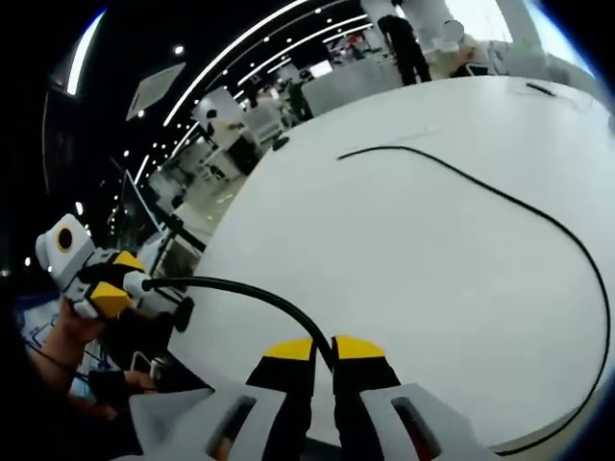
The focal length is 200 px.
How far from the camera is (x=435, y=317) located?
0.586 feet

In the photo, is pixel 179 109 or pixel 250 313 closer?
pixel 250 313

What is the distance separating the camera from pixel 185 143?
449.1 cm

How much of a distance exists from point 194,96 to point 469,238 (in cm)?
611.4

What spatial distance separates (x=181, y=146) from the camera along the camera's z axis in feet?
14.71

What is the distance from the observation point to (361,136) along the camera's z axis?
1.754 ft

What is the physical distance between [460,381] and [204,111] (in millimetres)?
6318

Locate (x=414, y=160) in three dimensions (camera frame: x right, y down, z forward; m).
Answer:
(0.196, -0.155, 0.352)

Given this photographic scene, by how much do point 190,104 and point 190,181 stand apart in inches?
88.58

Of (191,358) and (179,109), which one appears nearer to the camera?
(191,358)

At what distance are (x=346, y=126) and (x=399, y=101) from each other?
0.25m

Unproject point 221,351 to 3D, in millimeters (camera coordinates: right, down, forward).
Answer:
(-174, 206, 301)

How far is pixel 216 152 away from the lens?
339.0cm

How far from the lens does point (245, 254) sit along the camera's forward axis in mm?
450

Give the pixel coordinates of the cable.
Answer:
(228, 285)

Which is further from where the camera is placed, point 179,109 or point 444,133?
point 179,109

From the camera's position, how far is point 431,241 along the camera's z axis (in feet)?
0.77

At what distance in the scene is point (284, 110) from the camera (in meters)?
2.88
